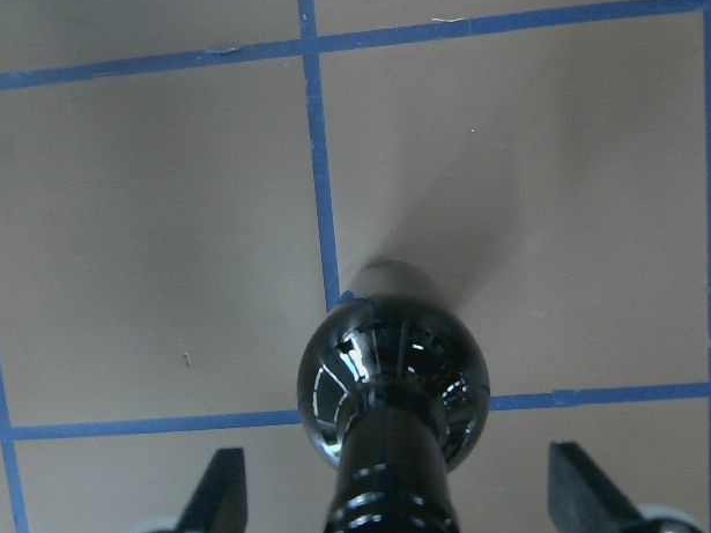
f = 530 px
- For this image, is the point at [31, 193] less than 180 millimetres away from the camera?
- no
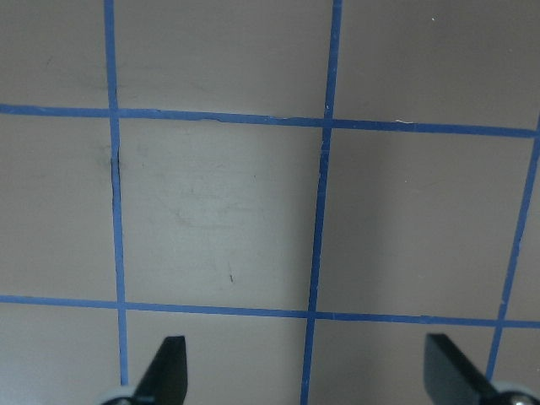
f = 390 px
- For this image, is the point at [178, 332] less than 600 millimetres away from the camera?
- yes
